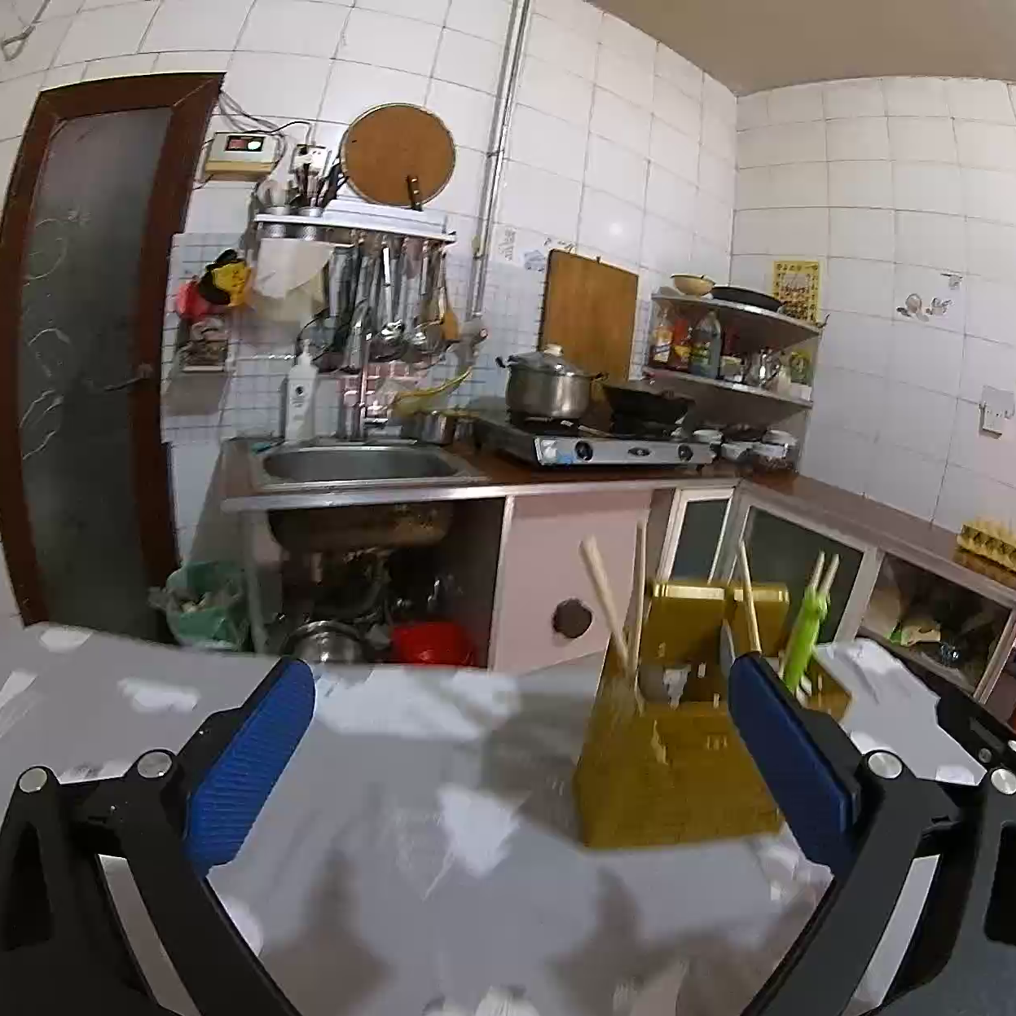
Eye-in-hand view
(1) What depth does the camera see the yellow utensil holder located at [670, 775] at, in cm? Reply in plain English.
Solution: The distance from the camera to the yellow utensil holder located at [670, 775] is 25.3cm.
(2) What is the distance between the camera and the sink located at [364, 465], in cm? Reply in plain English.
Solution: The depth of the sink located at [364, 465] is 115.2cm.
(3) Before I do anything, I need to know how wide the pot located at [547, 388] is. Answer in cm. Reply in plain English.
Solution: The width across the pot located at [547, 388] works out to 23.1cm.
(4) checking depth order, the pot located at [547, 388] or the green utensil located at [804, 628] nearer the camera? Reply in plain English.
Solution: From the camera's viewpoint, the closer of the pot located at [547, 388] and the green utensil located at [804, 628] is the green utensil.
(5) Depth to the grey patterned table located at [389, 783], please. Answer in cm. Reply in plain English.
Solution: Looking through the camera, the grey patterned table located at [389, 783] is about 30.8cm away.
